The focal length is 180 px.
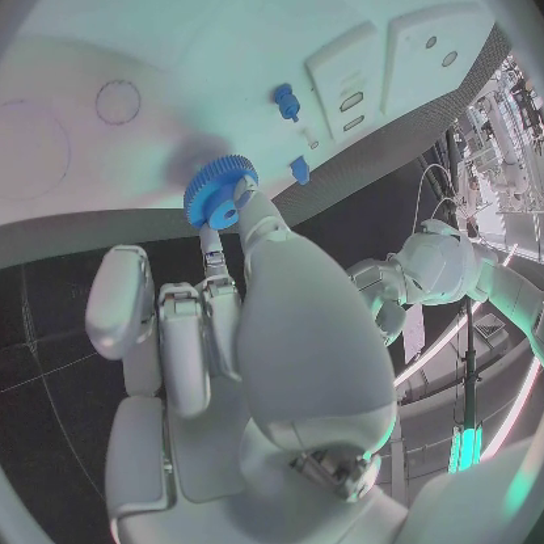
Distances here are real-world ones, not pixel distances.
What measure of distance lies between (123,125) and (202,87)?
0.154 feet

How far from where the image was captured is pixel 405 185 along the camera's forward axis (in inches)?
22.33

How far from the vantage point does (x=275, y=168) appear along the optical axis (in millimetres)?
202

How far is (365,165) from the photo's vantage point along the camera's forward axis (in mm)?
335

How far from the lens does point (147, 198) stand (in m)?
0.130

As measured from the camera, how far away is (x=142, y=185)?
0.367 feet

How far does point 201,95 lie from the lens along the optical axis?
0.245 ft

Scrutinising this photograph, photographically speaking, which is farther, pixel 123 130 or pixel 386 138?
pixel 386 138

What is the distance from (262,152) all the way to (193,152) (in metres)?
0.072

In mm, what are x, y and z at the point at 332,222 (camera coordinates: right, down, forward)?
(238, -155, 663)

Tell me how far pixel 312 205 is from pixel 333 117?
35.3cm

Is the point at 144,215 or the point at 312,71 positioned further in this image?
the point at 144,215

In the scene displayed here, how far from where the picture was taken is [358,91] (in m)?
0.107

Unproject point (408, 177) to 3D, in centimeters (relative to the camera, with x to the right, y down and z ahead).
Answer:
(56.1, -29.9, 56.1)

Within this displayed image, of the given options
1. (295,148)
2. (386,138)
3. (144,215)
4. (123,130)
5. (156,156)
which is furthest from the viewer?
(386,138)

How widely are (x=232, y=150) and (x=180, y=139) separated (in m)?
0.050

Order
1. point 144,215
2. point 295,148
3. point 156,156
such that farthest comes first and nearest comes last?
point 295,148 → point 144,215 → point 156,156

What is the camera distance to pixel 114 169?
0.264 ft

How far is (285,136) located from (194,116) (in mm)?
92

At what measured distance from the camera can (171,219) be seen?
190 mm

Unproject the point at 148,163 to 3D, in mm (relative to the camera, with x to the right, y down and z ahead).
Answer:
(-86, -62, 96)

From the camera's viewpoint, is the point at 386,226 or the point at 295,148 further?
the point at 386,226

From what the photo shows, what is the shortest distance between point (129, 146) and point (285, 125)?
0.122 m
